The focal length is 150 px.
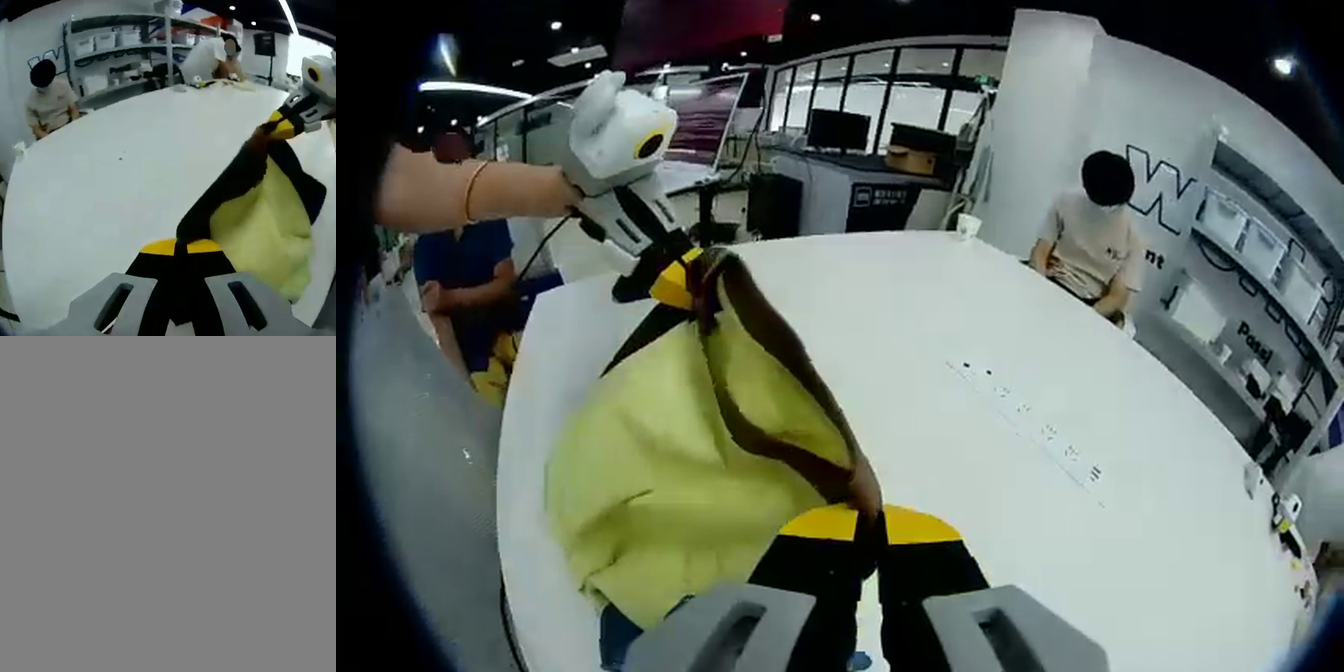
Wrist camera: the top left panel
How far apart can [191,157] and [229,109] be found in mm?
435

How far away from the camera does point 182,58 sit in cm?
264.9

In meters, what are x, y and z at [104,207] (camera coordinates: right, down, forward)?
(-0.132, 0.081, 0.295)

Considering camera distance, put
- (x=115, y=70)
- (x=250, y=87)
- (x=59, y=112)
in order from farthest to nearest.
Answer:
(x=115, y=70), (x=250, y=87), (x=59, y=112)

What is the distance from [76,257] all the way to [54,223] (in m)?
0.11

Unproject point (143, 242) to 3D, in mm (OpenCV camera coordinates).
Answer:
(-43, 123, 235)

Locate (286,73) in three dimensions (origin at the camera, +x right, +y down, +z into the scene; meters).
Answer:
(2.796, -2.309, 2.335)

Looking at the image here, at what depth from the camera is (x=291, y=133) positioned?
0.556 feet

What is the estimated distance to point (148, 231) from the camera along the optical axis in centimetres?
25.0

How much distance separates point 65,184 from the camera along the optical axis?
0.35 m

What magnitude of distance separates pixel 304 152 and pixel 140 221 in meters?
0.57

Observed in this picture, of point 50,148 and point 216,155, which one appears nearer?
point 216,155

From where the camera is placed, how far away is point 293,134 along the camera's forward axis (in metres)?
0.17

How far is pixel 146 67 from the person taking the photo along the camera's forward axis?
6.971 ft

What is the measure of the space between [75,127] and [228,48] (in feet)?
6.04

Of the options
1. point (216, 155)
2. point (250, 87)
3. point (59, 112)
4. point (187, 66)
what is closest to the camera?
point (216, 155)

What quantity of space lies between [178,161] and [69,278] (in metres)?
0.36

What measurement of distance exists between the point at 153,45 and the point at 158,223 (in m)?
2.42

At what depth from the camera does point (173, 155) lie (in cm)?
41.1

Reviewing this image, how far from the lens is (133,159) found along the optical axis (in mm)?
409

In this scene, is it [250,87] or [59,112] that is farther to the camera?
[250,87]

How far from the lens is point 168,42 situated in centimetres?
182.7

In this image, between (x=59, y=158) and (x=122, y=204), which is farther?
(x=59, y=158)
